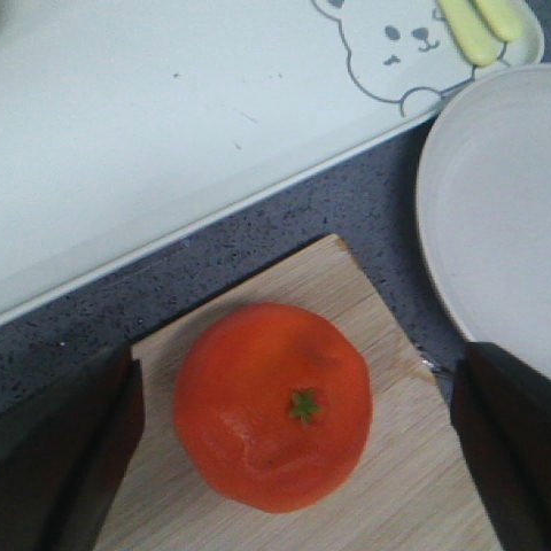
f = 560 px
Rotate the picture 90 degrees anticlockwise: which edge, top or bottom, is the plate at (542,189) now closer to?
Top
Would you need to subtract from the plate at (542,189)'s x-coordinate to reach the centre's x?
Yes
Would the part of the tray at (106,126) be in the half of this photo touching the neighbouring image if the neighbour went on the left?
Yes
